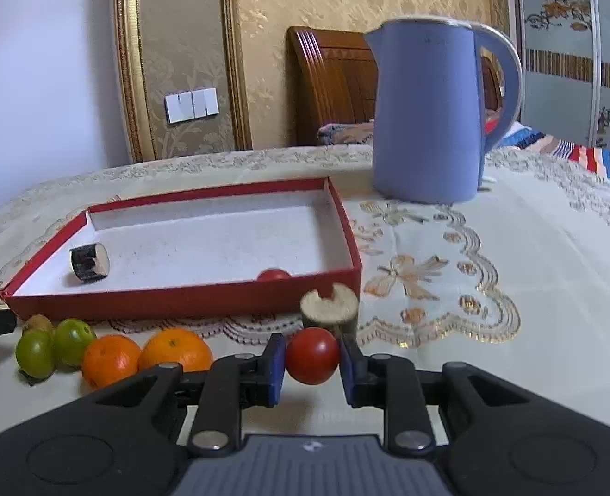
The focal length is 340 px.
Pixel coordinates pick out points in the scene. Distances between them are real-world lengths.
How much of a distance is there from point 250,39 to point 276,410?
1.246 m

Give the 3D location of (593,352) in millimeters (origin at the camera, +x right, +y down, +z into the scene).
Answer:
(201, 72, 169)

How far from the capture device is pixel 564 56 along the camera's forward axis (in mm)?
2202

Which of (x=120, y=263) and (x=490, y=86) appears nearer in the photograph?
(x=120, y=263)

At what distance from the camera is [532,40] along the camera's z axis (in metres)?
2.405

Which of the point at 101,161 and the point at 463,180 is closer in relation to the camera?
the point at 463,180

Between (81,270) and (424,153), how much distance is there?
15.42 inches

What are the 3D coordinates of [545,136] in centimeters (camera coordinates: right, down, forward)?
(159.9, -75.5, 180.7)

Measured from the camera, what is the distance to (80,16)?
718mm

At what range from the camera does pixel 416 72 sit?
34.8 cm

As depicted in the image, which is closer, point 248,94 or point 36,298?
point 36,298

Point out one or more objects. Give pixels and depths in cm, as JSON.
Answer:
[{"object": "red tomato", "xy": [312, 354], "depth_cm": 12.7}, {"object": "blue kettle", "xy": [432, 112], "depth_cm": 36.0}]

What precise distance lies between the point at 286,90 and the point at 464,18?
1598mm

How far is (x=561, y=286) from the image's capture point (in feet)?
0.774

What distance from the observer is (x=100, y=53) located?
81.6cm

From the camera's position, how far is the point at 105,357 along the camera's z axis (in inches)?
6.72

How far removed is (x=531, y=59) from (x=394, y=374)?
383.3 centimetres

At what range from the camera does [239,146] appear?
1.160 m
